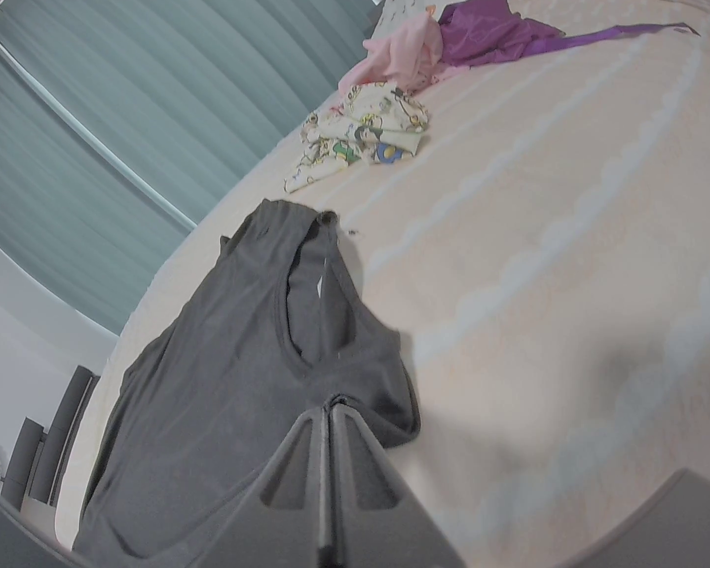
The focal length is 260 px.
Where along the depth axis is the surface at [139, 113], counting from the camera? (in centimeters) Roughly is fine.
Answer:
99 cm, roughly.
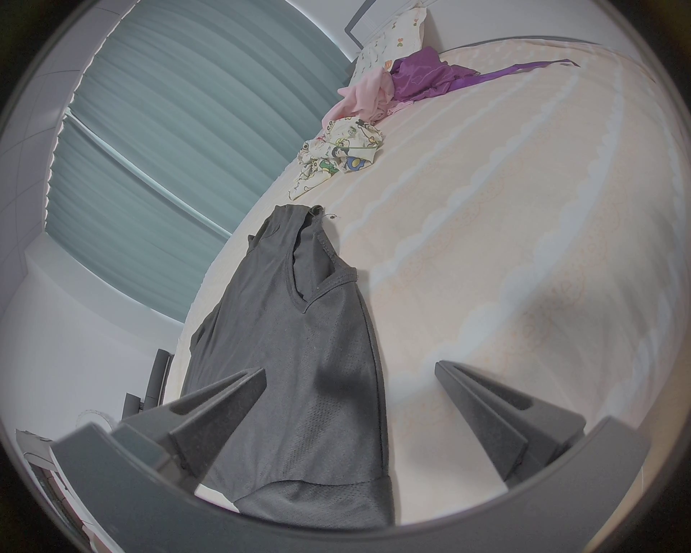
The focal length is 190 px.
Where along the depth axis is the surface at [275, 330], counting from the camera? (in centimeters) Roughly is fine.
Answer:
19 cm, roughly.
